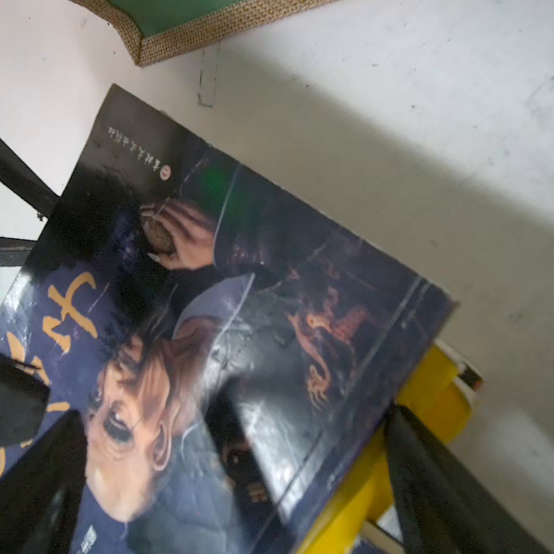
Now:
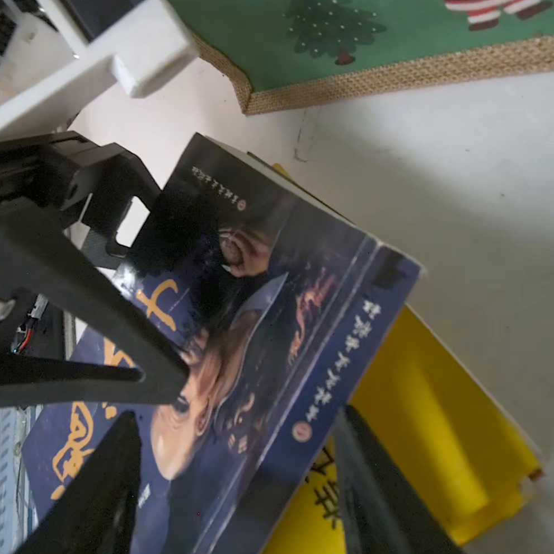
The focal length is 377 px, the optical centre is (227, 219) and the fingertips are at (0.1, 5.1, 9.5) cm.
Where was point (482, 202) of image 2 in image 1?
[395, 119]
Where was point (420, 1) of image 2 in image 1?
out of view
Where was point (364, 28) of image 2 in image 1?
out of view
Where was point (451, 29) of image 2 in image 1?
out of view
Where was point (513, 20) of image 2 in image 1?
out of view
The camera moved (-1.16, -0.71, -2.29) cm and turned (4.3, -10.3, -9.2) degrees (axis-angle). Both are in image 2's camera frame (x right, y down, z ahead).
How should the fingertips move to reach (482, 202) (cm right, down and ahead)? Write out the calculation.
Match in image 1: (395, 119)
Lens distortion: small, but non-square pixels can throw off triangulation
Depth by eye: about 16.4 cm
Right of the camera = (x - centre x) * depth / focal length = (482 - 227) * 16.4 / 377 = 11.1 cm
Down from the camera = (y - centre y) * depth / focal length = (202 - 219) * 16.4 / 377 = -0.7 cm
Offset = (right, down, depth) - fingertips = (11.1, -0.7, 16.4) - (0.1, 5.1, 9.5) = (11.0, -5.8, 6.9) cm
If I closed now, would that point be between the fingertips? no
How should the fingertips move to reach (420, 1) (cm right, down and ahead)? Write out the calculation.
Match in image 1: out of view, so can't triangulate
Depth by eye: about 16.8 cm
Right of the camera: about 8.6 cm
Down from the camera: about -9.1 cm
Offset = (right, down, depth) - fingertips = (8.6, -9.1, 16.8) - (0.1, 5.1, 9.5) = (8.5, -14.2, 7.3) cm
If I closed now, would that point be between the fingertips? no
